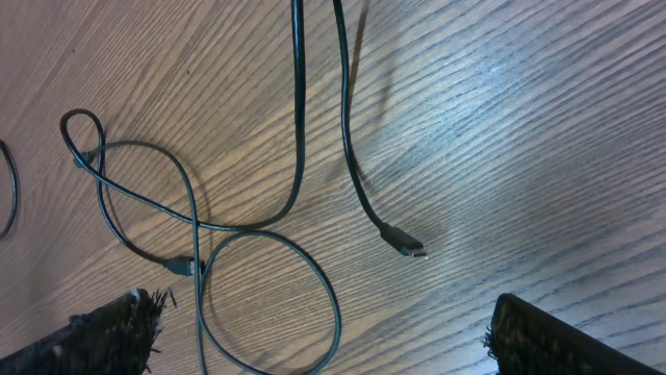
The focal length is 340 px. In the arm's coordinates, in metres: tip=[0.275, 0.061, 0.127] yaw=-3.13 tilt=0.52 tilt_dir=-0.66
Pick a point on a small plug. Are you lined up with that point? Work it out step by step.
Small plug: at (406, 244)
Going straight down, the gripper lands at: (418, 219)
Gap right in the picture: about -0.007 m
Gap up in the picture: about -0.017 m
Picture right, in the arm's axes = (cos(yaw), sin(yaw)) = (cos(-3.13), sin(-3.13)) = (-1.000, -0.012)
Picture up, in the arm's axes = (-sin(yaw), cos(yaw)) = (0.012, -1.000)
Move = gap right * picture right + gap up * picture up = -0.007 * (-1.000, -0.012) + (-0.017) * (0.012, -1.000) = (0.007, 0.017) m
Goal = tip + move = (0.275, 0.061) + (0.007, 0.017) = (0.282, 0.078) m
Distance to move = sqrt(0.007^2 + 0.017^2) = 0.018 m
Lined up (within 0.02 m)? 0.018 < 0.02, so yes
